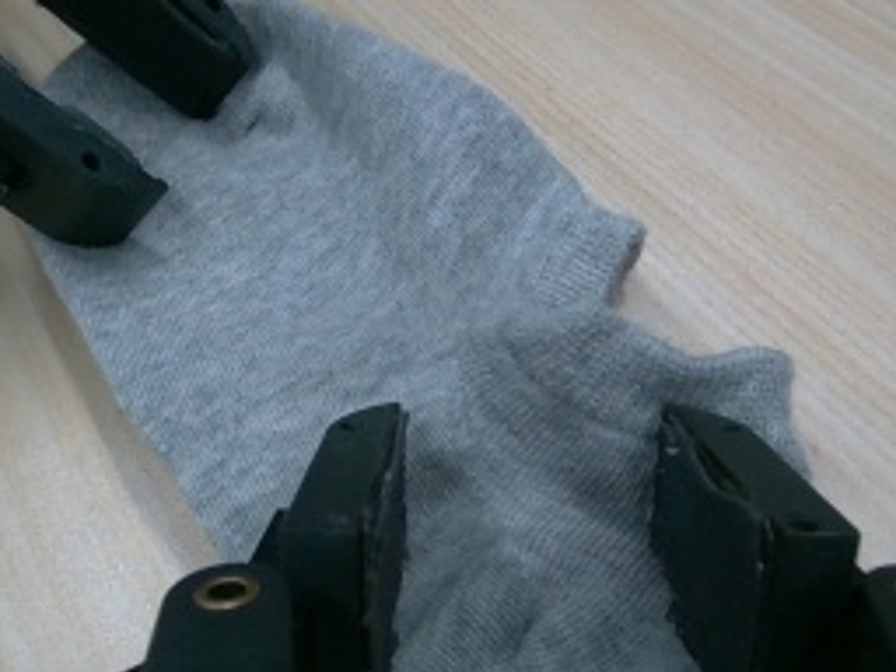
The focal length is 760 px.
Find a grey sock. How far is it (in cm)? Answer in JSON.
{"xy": [376, 257], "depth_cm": 11.9}
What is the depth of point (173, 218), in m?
0.132
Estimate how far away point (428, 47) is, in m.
0.172
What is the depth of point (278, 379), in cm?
10.9
